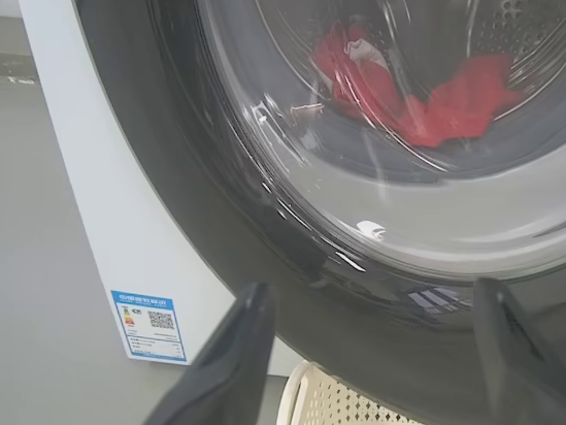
[INFO] depth to the spot at pixel [210, 157] (millimetres): 400
[INFO] depth at the spot at pixel [147, 78] (millimetres): 376
[INFO] closest to lens, the spot at pixel [94, 185] or the spot at pixel [217, 148]: spot at pixel [217, 148]
[INFO] foreground pick, the spot at pixel [56, 319] vs the spot at pixel [84, 80]: spot at pixel [84, 80]
[INFO] depth reading for the spot at pixel [100, 133] (millimetres): 451
[INFO] estimated 3D distance, the spot at pixel [100, 133] to the spot at pixel [217, 148] (millimetres): 115
[INFO] Euclidean the spot at pixel [84, 80]–the spot at pixel [94, 185] (millimetres): 103
[INFO] distance between the spot at pixel [147, 78] and the spot at pixel [210, 157] (millimetres): 70
